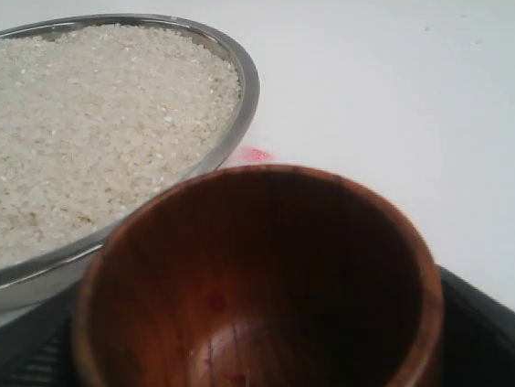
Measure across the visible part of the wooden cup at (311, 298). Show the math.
Physical span ~ 6.7 cm
Endpoints: (78, 298), (441, 298)
Apparent span = 441 - 78 = 363 px
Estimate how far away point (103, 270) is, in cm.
9.2
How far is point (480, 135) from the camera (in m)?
0.24
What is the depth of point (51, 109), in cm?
20.1
